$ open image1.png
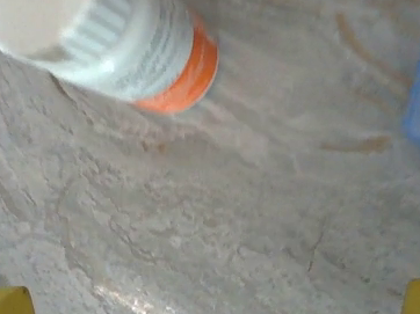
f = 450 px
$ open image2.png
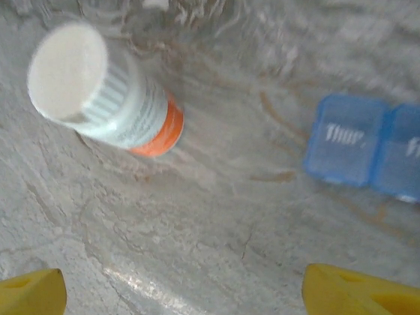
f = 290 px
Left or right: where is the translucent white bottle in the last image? Left
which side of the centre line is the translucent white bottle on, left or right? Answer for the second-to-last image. Left
